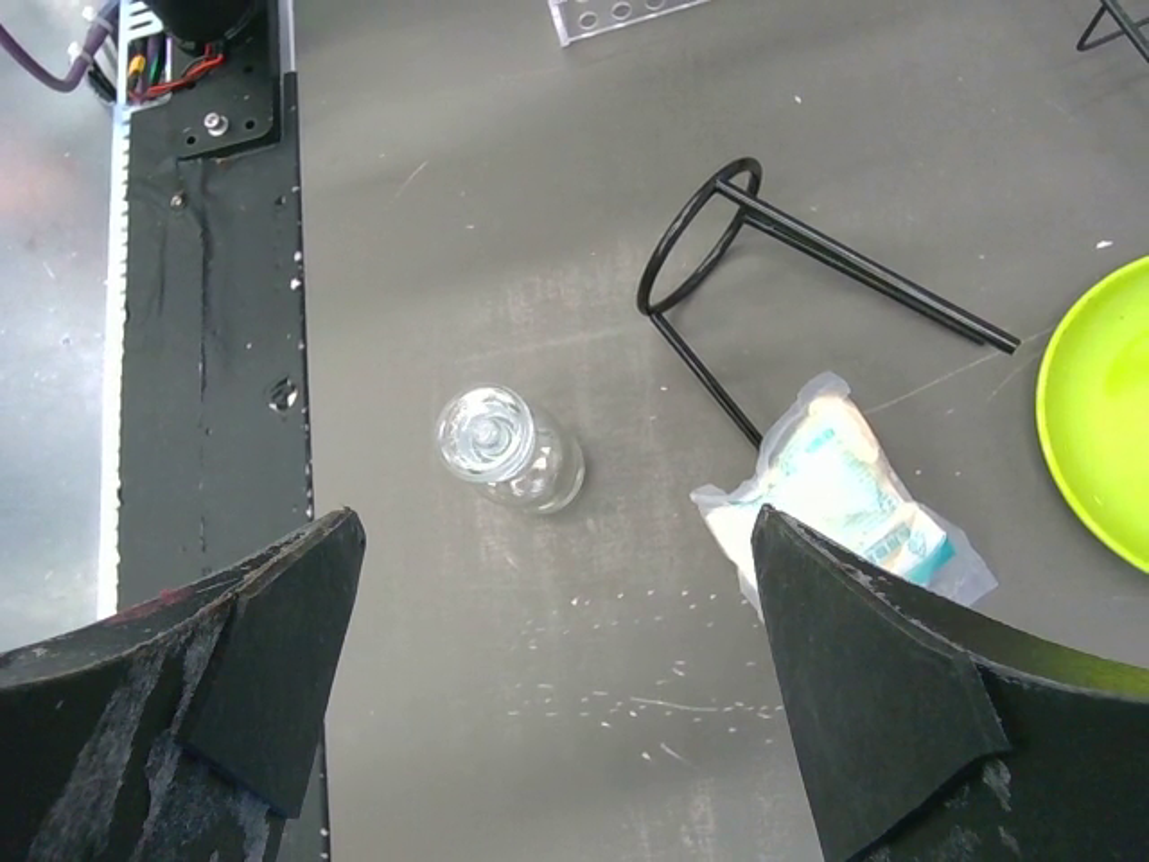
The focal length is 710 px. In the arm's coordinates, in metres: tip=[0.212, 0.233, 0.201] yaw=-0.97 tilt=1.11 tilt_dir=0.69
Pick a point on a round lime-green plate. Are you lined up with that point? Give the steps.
Round lime-green plate: at (1096, 369)
Where the gripper would land if lowered straight down: (631, 571)
Gap right in the picture ≈ 0.205 m
Gap up in the picture ≈ 0.085 m
Picture right, in the arm's axes = (cos(yaw), sin(yaw)) = (cos(-0.97), sin(-0.97)) = (0.565, -0.825)
Picture up, in the arm's axes = (-sin(yaw), cos(yaw)) = (0.825, 0.565)
Move = gap right * picture right + gap up * picture up = 0.205 * (0.565, -0.825) + 0.085 * (0.825, 0.565) = (0.186, -0.121) m
New position = tip + move = (0.212, 0.233) + (0.186, -0.121) = (0.398, 0.112) m
Length of the move = sqrt(0.186^2 + (-0.121)^2) = 0.222 m
Lined up (within 0.02 m)? 0.222 >= 0.02, so no
